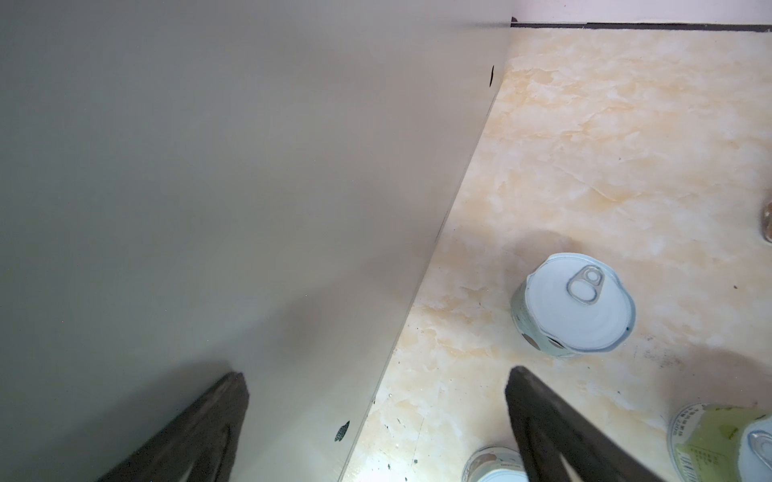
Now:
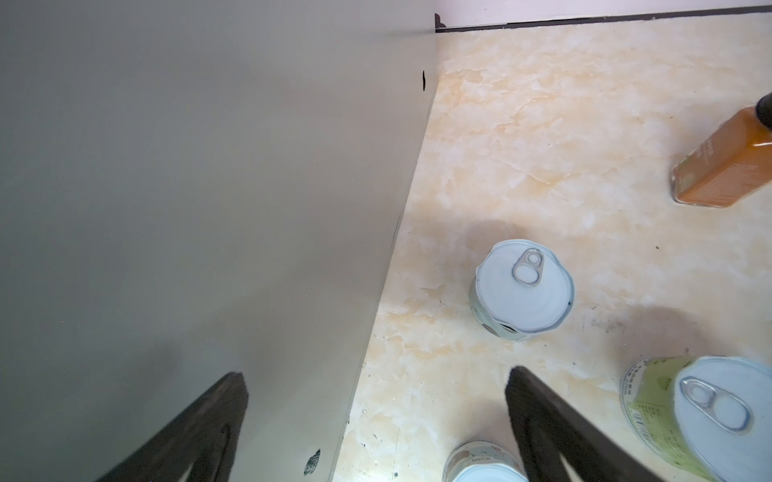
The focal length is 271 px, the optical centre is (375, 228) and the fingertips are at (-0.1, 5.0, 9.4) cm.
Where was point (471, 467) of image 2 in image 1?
[498, 471]
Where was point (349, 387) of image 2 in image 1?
[378, 369]
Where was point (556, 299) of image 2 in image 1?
[613, 322]
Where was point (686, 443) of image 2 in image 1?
out of view
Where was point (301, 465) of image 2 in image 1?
[333, 431]
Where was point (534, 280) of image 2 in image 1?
[591, 298]
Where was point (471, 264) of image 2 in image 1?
[517, 271]
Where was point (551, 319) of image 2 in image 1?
[605, 342]
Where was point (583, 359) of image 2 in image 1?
[629, 390]
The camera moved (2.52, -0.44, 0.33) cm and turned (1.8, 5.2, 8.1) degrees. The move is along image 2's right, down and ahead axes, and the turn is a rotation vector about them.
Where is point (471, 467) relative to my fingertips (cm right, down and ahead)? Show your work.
Same point in image 1: (498, 471)
Lens distortion: small
Corrected for the turn = (498, 471) rotated by (-1.8, -5.2, -8.1) degrees = (505, 458)
Disparity in x = 505 − 471 = 34 px
Pixels from centre = 505 − 375 = 130 px
Depth = (focal length × move right − pixels from centre × move ahead) ÷ disparity = (271 × 2.52 − 130 × 0.33) ÷ 34 = (682.92 − 42.9) ÷ 34 = 640.02 ÷ 34 = 18.8 cm
Right of the camera ≈ 6.7 cm
Down from the camera ≈ 15.6 cm
Offset = (right, down, depth) − fingertips = (6.7, 15.6, 18.8) − (-0.1, 5.0, 9.4) = (6.8, 10.6, 9.4) cm
Between the fingers? no
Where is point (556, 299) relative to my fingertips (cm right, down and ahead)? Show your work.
Same point in image 1: (613, 322)
Lens distortion: small
Corrected for the turn = (613, 322) rotated by (-1.8, -5.2, -8.1) degrees = (585, 294)
Disparity in x = 585 − 556 = 29 px
Pixels from centre = 585 − 375 = 210 px
Depth = (focal length × move right − pixels from centre × move ahead) ÷ disparity = (271 × 2.52 − 210 × 0.33) ÷ 29 = (682.92 − 69.3) ÷ 29 = 613.62 ÷ 29 = 21.2 cm
Right of the camera ≈ 14.2 cm
Down from the camera ≈ 5.3 cm
Offset = (right, down, depth) − fingertips = (14.2, 5.3, 21.2) − (-0.1, 5.0, 9.4) = (14.3, 0.3, 11.8) cm
Between the fingers? no
